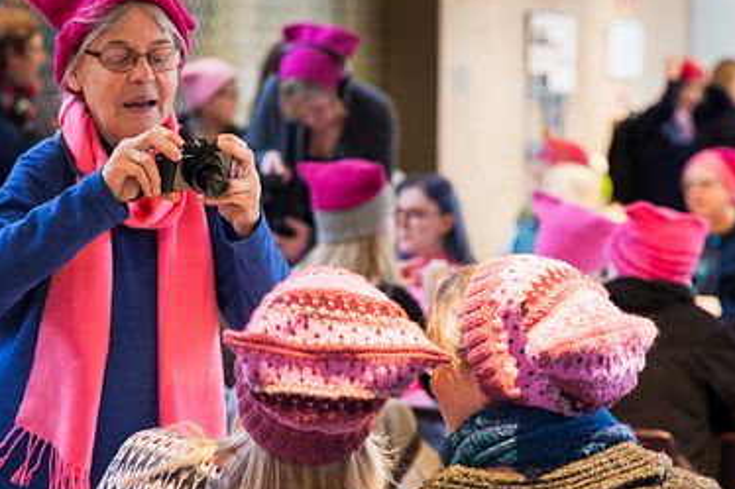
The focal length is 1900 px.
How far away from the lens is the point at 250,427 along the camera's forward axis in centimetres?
213

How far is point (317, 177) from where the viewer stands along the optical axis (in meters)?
5.29

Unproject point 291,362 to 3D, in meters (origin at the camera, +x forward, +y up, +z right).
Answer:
(2.05, -0.13, -0.08)

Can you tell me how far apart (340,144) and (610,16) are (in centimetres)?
583

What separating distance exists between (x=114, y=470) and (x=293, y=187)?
4.13 metres

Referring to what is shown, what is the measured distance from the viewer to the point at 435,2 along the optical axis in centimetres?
1067

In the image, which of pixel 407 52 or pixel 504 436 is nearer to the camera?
pixel 504 436

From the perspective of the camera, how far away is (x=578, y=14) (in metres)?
11.9

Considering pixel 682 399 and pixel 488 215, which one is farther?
pixel 488 215

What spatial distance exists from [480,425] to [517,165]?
9.35m

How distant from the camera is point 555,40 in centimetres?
1158

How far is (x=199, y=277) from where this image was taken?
2977mm

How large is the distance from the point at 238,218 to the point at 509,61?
28.0ft

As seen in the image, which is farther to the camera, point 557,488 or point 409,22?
point 409,22

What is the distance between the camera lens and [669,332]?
14.1 ft

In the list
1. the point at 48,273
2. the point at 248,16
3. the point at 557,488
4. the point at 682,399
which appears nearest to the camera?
the point at 557,488

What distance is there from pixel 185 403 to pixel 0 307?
316mm

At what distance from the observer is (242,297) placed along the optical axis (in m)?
2.99

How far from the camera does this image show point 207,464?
2.22m

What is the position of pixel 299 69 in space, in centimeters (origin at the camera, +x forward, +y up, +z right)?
(661, 61, -24)

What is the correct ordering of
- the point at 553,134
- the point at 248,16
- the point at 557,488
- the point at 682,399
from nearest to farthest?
the point at 557,488, the point at 682,399, the point at 248,16, the point at 553,134

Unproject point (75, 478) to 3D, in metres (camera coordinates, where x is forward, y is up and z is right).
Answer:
(2.79, -0.34, -0.43)

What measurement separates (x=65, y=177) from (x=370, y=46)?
791 cm
